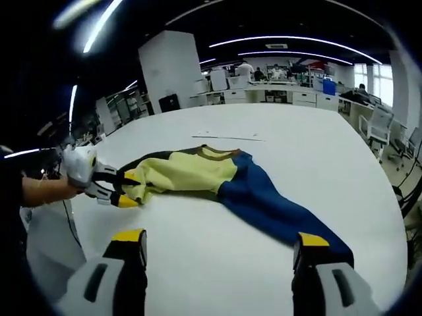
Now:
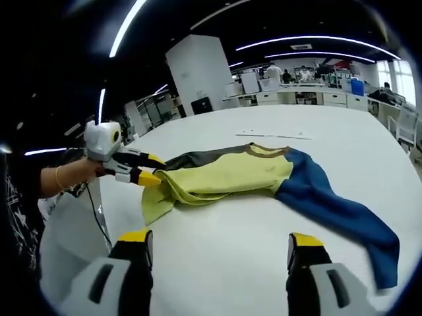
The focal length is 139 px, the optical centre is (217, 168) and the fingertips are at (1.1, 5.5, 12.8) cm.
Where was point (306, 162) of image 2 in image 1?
[248, 165]
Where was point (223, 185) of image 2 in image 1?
[171, 186]
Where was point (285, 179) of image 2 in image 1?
[226, 181]
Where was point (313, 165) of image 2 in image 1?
[255, 169]
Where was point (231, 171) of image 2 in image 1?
[177, 172]
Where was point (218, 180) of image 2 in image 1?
[167, 181]
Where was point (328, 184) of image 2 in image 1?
[271, 186]
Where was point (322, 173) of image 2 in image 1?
[263, 177]
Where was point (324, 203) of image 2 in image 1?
[263, 207]
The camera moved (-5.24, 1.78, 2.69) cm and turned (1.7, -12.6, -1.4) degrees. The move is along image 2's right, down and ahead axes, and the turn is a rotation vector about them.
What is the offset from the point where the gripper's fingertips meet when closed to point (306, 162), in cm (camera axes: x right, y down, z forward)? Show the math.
In image 1: (248, 165)
Lens distortion: too large to triangulate
Depth by eye ≈ 25.4 cm
Right of the camera ≈ 19.1 cm
Down from the camera ≈ -1.4 cm
From the fingertips = (right, down, depth) - fingertips = (19.1, -1.4, 25.4) - (1.1, 5.5, 12.8) = (18.0, -6.9, 12.6) cm
Would the fingertips close on that exact spot? no
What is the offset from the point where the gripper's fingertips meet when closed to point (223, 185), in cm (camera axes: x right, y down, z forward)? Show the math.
In image 1: (171, 186)
Lens distortion: too large to triangulate
Depth by eye ≈ 28.3 cm
Right of the camera = (x - centre x) * depth / focal length = (223 - 217) * 28.3 / 139 = 1.2 cm
Down from the camera = (y - centre y) * depth / focal length = (185 - 168) * 28.3 / 139 = 3.5 cm
From the fingertips = (right, down, depth) - fingertips = (1.2, 3.5, 28.3) - (1.1, 5.5, 12.8) = (0.1, -2.0, 15.5) cm
Would the fingertips close on that exact spot? no
